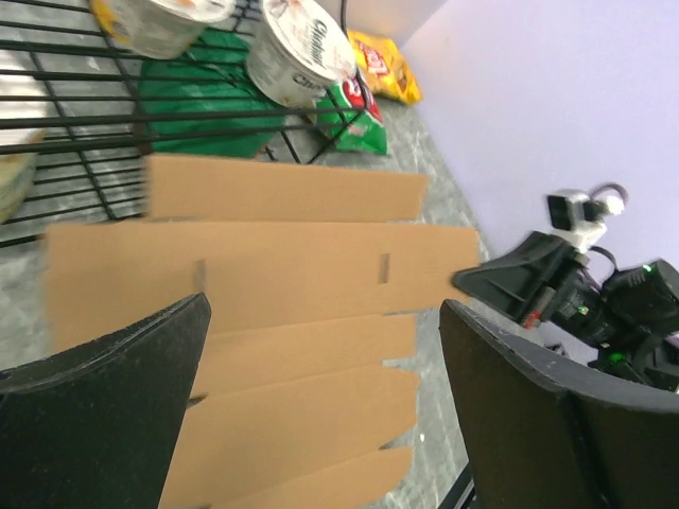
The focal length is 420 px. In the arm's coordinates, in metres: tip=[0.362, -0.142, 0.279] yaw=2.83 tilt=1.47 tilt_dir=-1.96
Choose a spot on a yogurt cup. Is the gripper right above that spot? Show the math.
Yogurt cup: pixel (300, 53)
Going straight down, the gripper lands at: (130, 418)
Gap right in the image ≈ 0.011 m
Gap up in the image ≈ 0.243 m
Image right, in the arm's axes = (cos(yaw), sin(yaw)) = (cos(2.83), sin(2.83)) = (-0.952, 0.307)
Image up, in the arm's axes = (-sin(yaw), cos(yaw)) = (-0.307, -0.952)
Move = gap right × image right + gap up × image up = 0.011 × (-0.952, 0.307) + 0.243 × (-0.307, -0.952) = (-0.085, -0.228) m
Target = tip + move = (0.362, -0.142) + (-0.085, -0.228) = (0.277, -0.370) m
Distance to move = √((-0.085)² + (-0.228)²) = 0.243 m
Lined up (within 0.02 m)? 0.243 ≥ 0.02, so no
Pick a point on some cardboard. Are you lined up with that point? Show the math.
Cardboard: pixel (189, 186)
Going straight down, the gripper lands at: (130, 418)
Gap right in the image ≈ -0.026 m (measured parallel to the ground, though from here the point appears right of the landing spot)
Gap up in the image ≈ 0.141 m
Image right, in the arm's axes = (cos(yaw), sin(yaw)) = (cos(2.83), sin(2.83)) = (-0.952, 0.307)
Image up, in the arm's axes = (-sin(yaw), cos(yaw)) = (-0.307, -0.952)
Move = gap right × image right + gap up × image up = -0.026 × (-0.952, 0.307) + 0.141 × (-0.307, -0.952) = (-0.019, -0.142) m
Target = tip + move = (0.362, -0.142) + (-0.019, -0.142) = (0.343, -0.284) m
Distance to move = √((-0.019)² + (-0.142)²) = 0.143 m
Lined up (within 0.02 m)? 0.143 ≥ 0.02, so no
